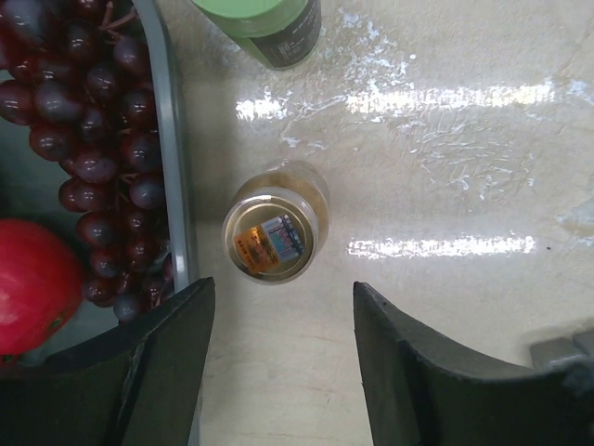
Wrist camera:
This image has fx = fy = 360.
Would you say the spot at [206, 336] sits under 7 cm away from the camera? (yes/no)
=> no
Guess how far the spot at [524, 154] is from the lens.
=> 22.1 cm
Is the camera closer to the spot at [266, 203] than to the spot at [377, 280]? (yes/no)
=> yes
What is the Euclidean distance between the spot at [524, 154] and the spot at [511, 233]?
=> 5.1 cm
